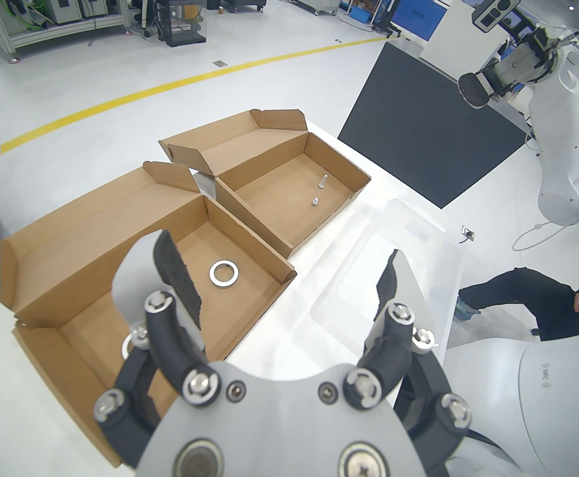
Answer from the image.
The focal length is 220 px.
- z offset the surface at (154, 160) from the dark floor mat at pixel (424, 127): 0.40m
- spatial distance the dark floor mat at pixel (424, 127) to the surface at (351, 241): 0.92m
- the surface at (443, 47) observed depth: 0.84m
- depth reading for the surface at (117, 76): 1.74m
